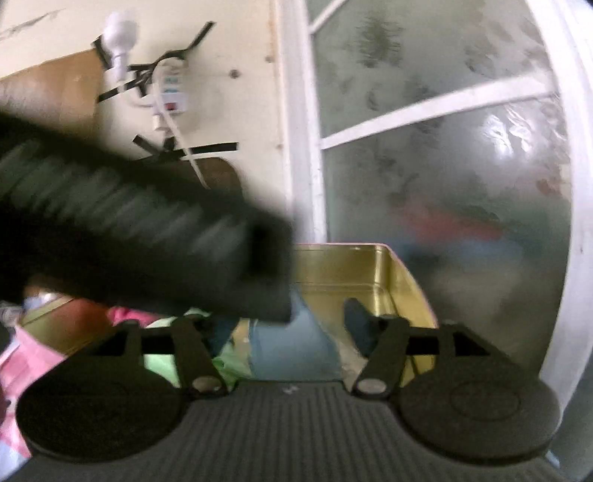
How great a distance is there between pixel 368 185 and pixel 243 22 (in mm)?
521

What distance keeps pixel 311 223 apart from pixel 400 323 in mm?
512

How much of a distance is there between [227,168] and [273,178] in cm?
10.7

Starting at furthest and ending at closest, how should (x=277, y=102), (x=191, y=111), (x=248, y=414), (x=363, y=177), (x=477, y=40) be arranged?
(x=277, y=102) → (x=191, y=111) → (x=363, y=177) → (x=477, y=40) → (x=248, y=414)

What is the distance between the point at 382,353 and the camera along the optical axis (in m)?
0.070

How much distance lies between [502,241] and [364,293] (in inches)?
7.54

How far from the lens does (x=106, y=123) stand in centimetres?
44.7

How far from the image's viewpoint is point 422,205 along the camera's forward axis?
1.057ft

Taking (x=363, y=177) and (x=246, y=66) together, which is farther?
(x=246, y=66)

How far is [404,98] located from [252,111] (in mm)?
364

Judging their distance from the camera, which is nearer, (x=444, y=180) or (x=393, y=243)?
(x=444, y=180)

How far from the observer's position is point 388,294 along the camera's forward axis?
335 mm

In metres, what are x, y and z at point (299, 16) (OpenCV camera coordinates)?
(0.012, -0.528, 0.499)

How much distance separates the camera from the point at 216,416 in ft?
0.154

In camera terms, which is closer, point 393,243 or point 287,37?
point 393,243

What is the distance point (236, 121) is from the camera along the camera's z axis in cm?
55.7

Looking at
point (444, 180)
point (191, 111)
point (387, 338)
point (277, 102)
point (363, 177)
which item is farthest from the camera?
point (277, 102)

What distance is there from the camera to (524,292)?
7.79 inches

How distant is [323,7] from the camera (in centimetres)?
42.3

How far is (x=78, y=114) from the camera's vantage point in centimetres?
39.8

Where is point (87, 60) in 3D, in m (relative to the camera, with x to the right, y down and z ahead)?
(-0.467, -0.405, 0.388)

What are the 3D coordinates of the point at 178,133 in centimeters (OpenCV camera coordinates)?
(-24.4, -22.3, 50.9)

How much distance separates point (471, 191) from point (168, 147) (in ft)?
1.751
